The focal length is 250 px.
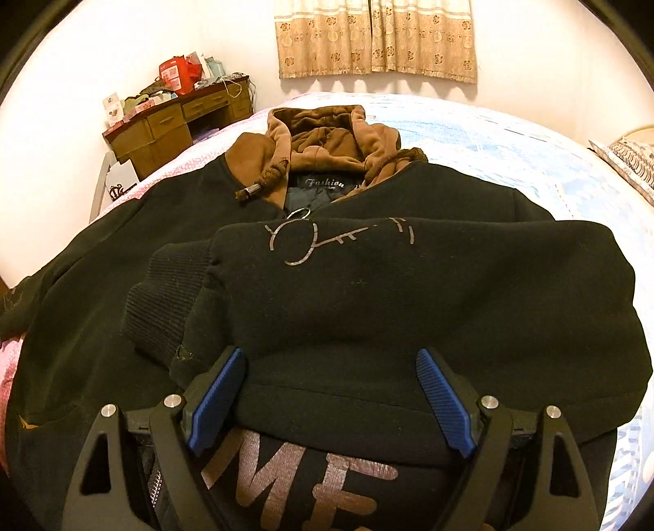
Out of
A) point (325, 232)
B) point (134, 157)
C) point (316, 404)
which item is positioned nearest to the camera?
point (316, 404)

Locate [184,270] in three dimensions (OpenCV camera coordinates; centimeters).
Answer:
(-8.1, -0.6, 12.6)

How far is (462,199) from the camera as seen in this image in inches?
6.28

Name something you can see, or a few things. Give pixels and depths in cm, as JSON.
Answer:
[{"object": "thick black hoodie", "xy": [409, 294], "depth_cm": 11.2}, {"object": "bed", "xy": [511, 135], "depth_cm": 43.4}]

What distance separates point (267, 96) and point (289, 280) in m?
2.169

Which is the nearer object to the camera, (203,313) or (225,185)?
(203,313)

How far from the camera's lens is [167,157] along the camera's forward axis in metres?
1.118

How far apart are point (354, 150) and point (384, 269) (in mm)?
199

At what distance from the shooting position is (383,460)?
0.265 ft

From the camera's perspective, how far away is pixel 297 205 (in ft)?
0.719

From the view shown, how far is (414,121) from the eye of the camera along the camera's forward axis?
17.75 inches

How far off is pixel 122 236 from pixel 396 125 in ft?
1.622

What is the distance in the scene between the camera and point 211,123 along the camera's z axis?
1.523 metres

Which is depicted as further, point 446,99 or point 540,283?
point 446,99

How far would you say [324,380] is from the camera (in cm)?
10.4

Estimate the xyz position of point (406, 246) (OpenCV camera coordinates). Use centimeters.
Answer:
(3.7, -1.7, 11.6)

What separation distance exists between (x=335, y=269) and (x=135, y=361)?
5.45 inches

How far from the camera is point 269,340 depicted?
11.3cm
